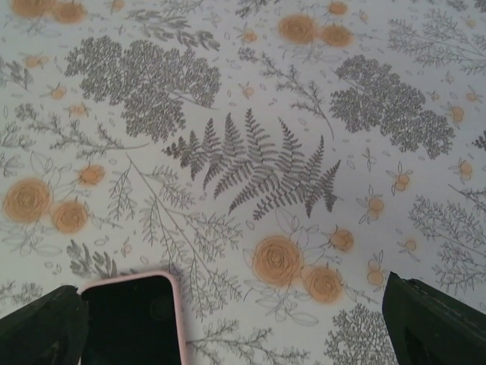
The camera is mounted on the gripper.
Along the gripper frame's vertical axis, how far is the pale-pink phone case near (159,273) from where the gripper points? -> down 9.9 centimetres
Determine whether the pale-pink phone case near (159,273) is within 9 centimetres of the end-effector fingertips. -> no
